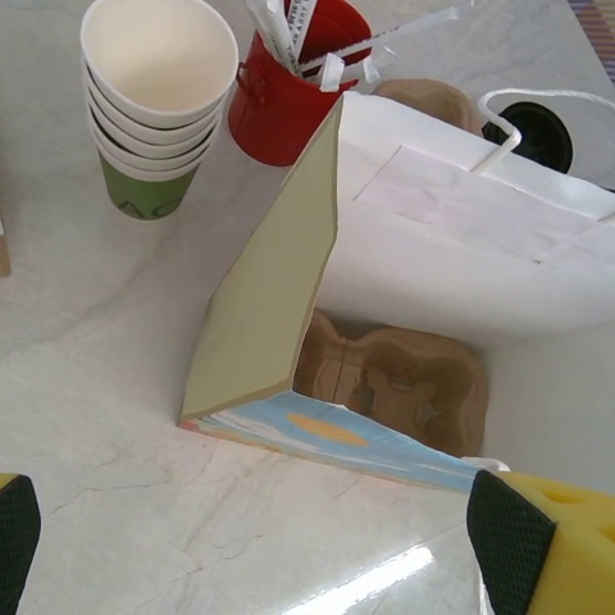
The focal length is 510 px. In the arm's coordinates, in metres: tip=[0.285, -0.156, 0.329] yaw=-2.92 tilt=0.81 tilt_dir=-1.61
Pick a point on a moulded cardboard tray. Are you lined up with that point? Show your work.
Moulded cardboard tray: pixel (391, 377)
Going straight down, the gripper lands at: (142, 482)
Error right in the image ≈ 0.192 m
Error up in the image ≈ 0.081 m
Image right, in the arm's axes = (cos(yaw), sin(yaw)) = (cos(-2.92), sin(-2.92)) = (-0.976, -0.220)
Image up, in the arm's axes = (-sin(yaw), cos(yaw)) = (0.220, -0.976)
Move = error right · image right + error up · image up = 0.192 · (-0.976, -0.220) + 0.081 · (0.220, -0.976) = (-0.170, -0.121) m
Goal = tip + move = (0.285, -0.156) + (-0.170, -0.121) = (0.115, -0.277) m
Length of the move = √((-0.170)² + (-0.121)²) = 0.209 m
Lined up (within 0.02 m)? 0.209 ≥ 0.02, so no
